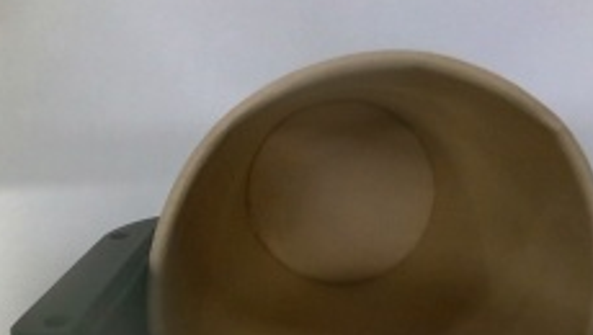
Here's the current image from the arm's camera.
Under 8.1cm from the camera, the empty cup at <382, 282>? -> no
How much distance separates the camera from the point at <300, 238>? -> About 16.3cm.
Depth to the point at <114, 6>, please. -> Somewhere near 23.4cm.
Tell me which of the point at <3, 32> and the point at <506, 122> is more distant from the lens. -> The point at <3, 32>, it's more distant.
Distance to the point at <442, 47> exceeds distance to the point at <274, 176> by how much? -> About 7.2cm.
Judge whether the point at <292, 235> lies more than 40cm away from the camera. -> no
